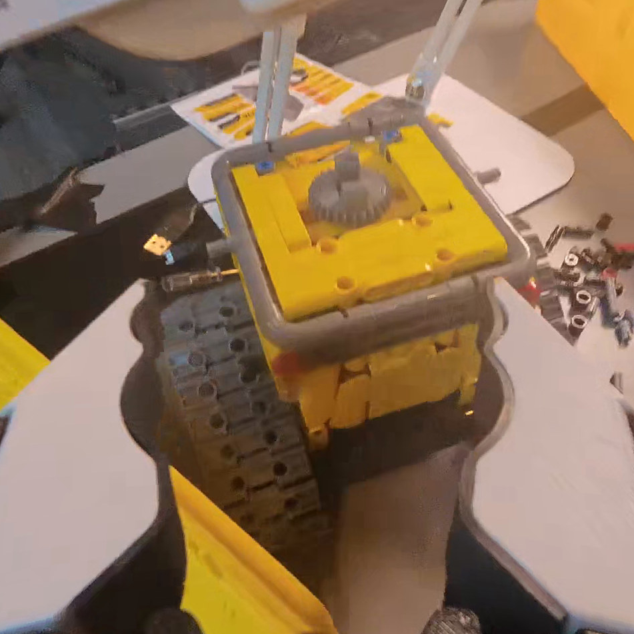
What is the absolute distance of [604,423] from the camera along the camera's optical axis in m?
0.09

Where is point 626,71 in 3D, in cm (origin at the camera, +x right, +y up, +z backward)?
(20.9, 16.5, -36.4)

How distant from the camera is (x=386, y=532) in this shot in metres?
0.23

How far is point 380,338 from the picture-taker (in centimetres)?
16.2

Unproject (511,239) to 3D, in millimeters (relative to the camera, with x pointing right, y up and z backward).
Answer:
(61, 24, -168)

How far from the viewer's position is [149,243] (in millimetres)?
335

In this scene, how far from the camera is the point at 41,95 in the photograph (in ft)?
5.91

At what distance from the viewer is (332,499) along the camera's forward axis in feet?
0.77

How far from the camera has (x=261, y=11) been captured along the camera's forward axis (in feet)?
0.64

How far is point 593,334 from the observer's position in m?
0.28

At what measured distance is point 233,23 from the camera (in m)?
0.19
